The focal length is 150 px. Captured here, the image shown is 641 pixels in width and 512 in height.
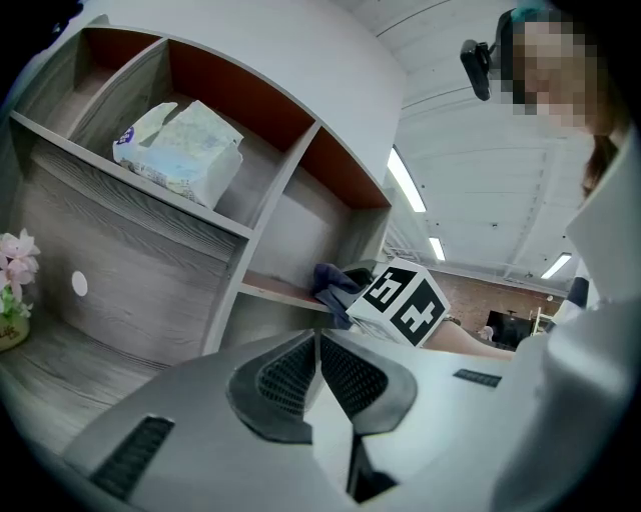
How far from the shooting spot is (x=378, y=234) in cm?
34.8

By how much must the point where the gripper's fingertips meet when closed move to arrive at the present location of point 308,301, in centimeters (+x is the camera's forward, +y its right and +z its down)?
(12.7, -2.1, 2.0)

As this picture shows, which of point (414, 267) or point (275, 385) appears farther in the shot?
point (414, 267)

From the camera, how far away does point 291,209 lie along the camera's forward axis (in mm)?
337

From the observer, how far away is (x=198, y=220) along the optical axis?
0.22m

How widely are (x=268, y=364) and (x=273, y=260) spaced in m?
0.28

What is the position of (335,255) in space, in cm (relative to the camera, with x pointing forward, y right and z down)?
(42.4, 5.0, -0.2)

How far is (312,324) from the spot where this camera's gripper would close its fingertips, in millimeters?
317

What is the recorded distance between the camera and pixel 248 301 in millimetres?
305

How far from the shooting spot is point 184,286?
225 millimetres

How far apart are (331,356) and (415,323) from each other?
0.290 feet

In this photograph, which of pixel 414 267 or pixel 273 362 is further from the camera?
pixel 414 267

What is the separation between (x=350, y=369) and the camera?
0.07m

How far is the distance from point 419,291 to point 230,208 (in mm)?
317

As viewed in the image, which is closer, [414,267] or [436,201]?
[414,267]

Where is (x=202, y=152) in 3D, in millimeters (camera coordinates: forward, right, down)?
(114, -117, -106)

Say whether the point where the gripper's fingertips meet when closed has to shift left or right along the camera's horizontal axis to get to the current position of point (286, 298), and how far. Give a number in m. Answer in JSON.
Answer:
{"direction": "left", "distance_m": 0.052}

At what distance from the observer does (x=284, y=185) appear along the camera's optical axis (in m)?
0.19

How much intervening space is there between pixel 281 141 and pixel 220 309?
0.32 m

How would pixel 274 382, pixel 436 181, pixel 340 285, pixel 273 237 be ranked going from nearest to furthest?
pixel 274 382 → pixel 340 285 → pixel 273 237 → pixel 436 181

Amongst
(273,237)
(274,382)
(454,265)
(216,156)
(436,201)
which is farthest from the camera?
(454,265)

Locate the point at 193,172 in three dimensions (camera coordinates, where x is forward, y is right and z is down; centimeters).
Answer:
(11.5, -12.3, -8.4)

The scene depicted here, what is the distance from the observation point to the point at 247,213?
0.28m

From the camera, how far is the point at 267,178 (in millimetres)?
287

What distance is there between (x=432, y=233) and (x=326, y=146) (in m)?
3.89

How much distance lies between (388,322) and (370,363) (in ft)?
0.22

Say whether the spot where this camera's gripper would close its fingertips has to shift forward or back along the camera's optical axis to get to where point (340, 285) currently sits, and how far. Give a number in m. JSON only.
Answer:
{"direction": "forward", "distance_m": 0.160}
